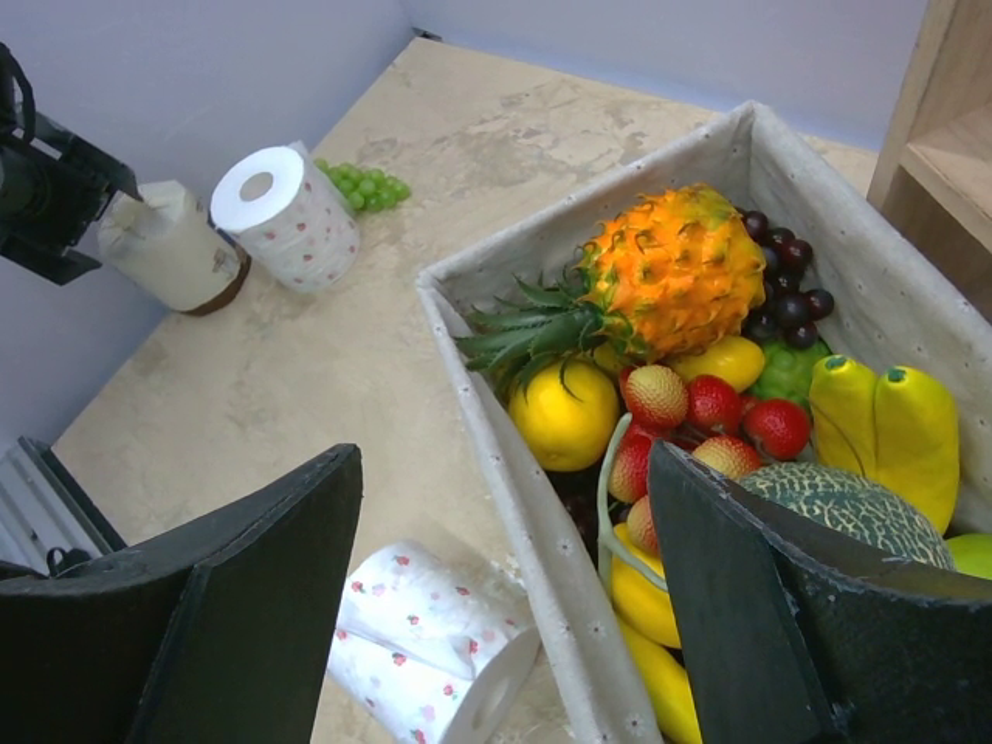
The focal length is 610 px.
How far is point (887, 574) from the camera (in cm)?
6.8
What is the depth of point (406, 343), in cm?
61.1
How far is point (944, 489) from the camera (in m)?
0.33
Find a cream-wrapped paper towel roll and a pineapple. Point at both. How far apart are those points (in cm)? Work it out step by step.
Cream-wrapped paper towel roll: pixel (273, 202), depth ≈ 58.6 cm
Pineapple: pixel (670, 278), depth ≈ 33.5 cm
Gap in the image plane ≈ 33.7 cm
Depth gap = 58.6 − 33.5 = 25.1 cm
Total distance = √(gap in the image plane² + depth gap²) = √(33.7² + 25.1²) = 42.0 cm
